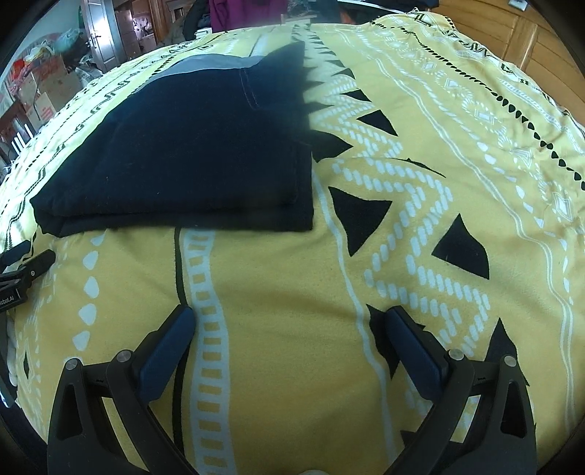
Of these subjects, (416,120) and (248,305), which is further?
(416,120)

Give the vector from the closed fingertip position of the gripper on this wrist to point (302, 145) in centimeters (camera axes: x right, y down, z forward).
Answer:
(0.7, -9.8, 0.6)

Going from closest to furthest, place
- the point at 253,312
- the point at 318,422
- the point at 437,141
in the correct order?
the point at 318,422
the point at 253,312
the point at 437,141

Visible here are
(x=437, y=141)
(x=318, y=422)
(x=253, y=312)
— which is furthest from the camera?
(x=437, y=141)

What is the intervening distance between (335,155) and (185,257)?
120 millimetres

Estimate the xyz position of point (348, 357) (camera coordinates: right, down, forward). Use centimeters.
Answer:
(2.6, 5.1, 8.8)

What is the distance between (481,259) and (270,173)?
0.432 feet

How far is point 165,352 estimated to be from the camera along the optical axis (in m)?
0.070

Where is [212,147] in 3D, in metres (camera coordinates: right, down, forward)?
(-0.050, -0.062, 0.132)

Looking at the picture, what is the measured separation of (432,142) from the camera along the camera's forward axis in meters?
0.161

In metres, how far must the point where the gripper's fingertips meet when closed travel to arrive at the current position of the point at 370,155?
0.117

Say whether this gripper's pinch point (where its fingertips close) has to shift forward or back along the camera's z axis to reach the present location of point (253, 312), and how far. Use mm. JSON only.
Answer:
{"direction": "back", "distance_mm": 29}

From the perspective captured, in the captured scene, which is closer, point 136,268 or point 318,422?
point 318,422

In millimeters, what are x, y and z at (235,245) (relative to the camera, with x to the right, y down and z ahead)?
(-28, 2, 117)

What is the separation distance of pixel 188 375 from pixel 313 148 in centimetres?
16.5

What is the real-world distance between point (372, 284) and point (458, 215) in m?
0.073

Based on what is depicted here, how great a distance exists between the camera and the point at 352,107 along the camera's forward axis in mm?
193

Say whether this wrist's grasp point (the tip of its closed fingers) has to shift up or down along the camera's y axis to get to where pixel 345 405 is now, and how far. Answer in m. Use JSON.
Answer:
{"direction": "down", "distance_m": 0.033}

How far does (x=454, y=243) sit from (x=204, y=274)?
13.6 cm

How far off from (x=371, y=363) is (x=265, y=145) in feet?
0.441

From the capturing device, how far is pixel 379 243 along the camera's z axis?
0.363 ft

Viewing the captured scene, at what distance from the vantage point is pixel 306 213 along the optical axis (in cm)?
12.2

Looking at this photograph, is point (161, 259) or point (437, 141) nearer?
point (161, 259)

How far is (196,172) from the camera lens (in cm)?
12.3

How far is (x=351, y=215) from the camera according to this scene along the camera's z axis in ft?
0.402

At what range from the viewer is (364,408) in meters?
0.073

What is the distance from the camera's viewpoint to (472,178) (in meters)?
0.133
